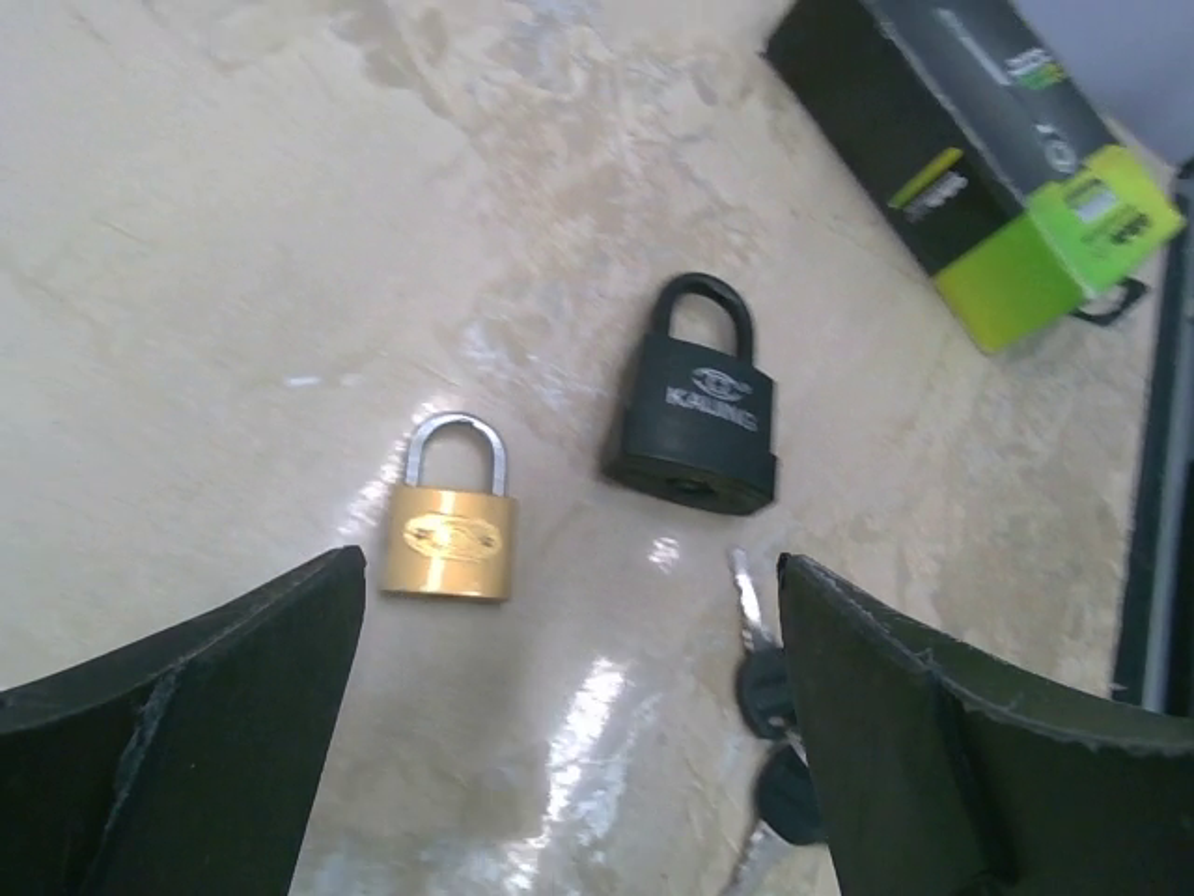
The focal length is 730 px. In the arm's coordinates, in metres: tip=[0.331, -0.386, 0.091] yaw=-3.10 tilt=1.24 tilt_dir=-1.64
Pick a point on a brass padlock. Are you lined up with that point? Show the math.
Brass padlock: at (450, 536)
Going straight down, the gripper lands at: (498, 629)
Offset right in the image ~ -0.018 m
Offset up in the image ~ 0.024 m
Image right, in the arm's axes = (cos(yaw), sin(yaw)) = (cos(-3.10), sin(-3.10)) = (-0.999, -0.042)
Image up, in the arm's axes = (-sin(yaw), cos(yaw)) = (0.042, -0.999)
Move = offset right * image right + offset up * image up = -0.018 * (-0.999, -0.042) + 0.024 * (0.042, -0.999) = (0.019, -0.023) m
Goal = tip + move = (0.331, -0.386) + (0.019, -0.023) = (0.350, -0.409) m
Length of the move = sqrt(0.019**2 + (-0.023)**2) = 0.030 m
Lined up (within 0.02 m)? 0.030 >= 0.02, so no
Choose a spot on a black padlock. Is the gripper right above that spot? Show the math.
Black padlock: at (691, 439)
Going straight down, the gripper lands at: (498, 629)
Offset right in the image ~ 0.052 m
Offset up in the image ~ 0.058 m
Image right, in the arm's axes = (cos(yaw), sin(yaw)) = (cos(-3.10), sin(-3.10)) = (-0.999, -0.042)
Image up, in the arm's axes = (-sin(yaw), cos(yaw)) = (0.042, -0.999)
Move = offset right * image right + offset up * image up = 0.052 * (-0.999, -0.042) + 0.058 * (0.042, -0.999) = (-0.050, -0.060) m
Goal = tip + move = (0.331, -0.386) + (-0.050, -0.060) = (0.281, -0.446) m
Length of the move = sqrt((-0.050)**2 + (-0.060)**2) = 0.078 m
Lined up (within 0.02 m)? 0.078 >= 0.02, so no
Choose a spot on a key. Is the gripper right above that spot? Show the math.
Key: at (760, 680)
Going straight down, the gripper lands at: (498, 629)
Offset right in the image ~ 0.086 m
Offset up in the image ~ -0.013 m
Image right, in the arm's axes = (cos(yaw), sin(yaw)) = (cos(-3.10), sin(-3.10)) = (-0.999, -0.042)
Image up, in the arm's axes = (-sin(yaw), cos(yaw)) = (0.042, -0.999)
Move = offset right * image right + offset up * image up = 0.086 * (-0.999, -0.042) + (-0.013) * (0.042, -0.999) = (-0.086, 0.009) m
Goal = tip + move = (0.331, -0.386) + (-0.086, 0.009) = (0.245, -0.377) m
Length of the move = sqrt((-0.086)**2 + 0.009**2) = 0.086 m
Lined up (within 0.02 m)? 0.086 >= 0.02, so no
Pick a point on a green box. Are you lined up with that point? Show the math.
Green box: at (946, 107)
Going straight down, the gripper lands at: (498, 629)
Offset right in the image ~ 0.163 m
Offset up in the image ~ 0.209 m
Image right, in the arm's axes = (cos(yaw), sin(yaw)) = (cos(-3.10), sin(-3.10)) = (-0.999, -0.042)
Image up, in the arm's axes = (-sin(yaw), cos(yaw)) = (0.042, -0.999)
Move = offset right * image right + offset up * image up = 0.163 * (-0.999, -0.042) + 0.209 * (0.042, -0.999) = (-0.154, -0.216) m
Goal = tip + move = (0.331, -0.386) + (-0.154, -0.216) = (0.177, -0.602) m
Length of the move = sqrt((-0.154)**2 + (-0.216)**2) = 0.265 m
Lined up (within 0.02 m)? 0.265 >= 0.02, so no
